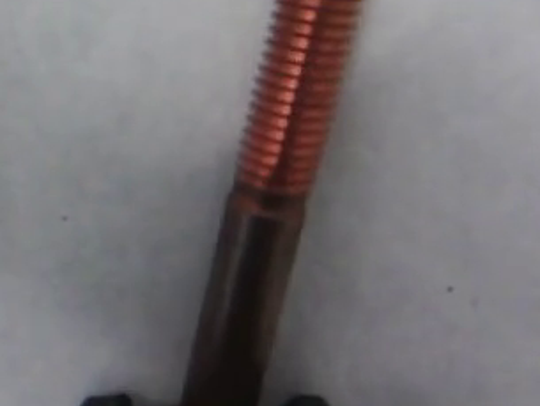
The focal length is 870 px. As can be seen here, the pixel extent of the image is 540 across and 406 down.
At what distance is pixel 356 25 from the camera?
10.1 centimetres

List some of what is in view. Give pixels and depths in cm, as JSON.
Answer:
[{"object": "bolt", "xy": [266, 247], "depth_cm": 9.9}]

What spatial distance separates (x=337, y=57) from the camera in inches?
3.71

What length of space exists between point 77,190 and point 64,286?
1.4cm

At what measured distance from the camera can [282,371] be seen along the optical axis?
0.400 feet

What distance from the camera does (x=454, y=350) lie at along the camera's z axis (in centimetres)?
12.4

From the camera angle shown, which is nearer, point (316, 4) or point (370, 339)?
point (316, 4)

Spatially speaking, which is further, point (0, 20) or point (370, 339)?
point (370, 339)

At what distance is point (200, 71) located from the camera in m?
0.101

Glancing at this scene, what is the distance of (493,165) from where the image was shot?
0.366 ft

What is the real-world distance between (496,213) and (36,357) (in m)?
0.064

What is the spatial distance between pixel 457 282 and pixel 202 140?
41 mm

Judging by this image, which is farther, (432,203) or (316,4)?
(432,203)

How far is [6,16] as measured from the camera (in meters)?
0.095

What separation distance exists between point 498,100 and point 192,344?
2.00 inches

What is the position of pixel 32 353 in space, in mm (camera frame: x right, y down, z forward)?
(-32, 20, 115)

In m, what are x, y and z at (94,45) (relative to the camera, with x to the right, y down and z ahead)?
(-0.020, -0.018, 0.098)

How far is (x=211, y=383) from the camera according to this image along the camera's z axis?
0.104 m
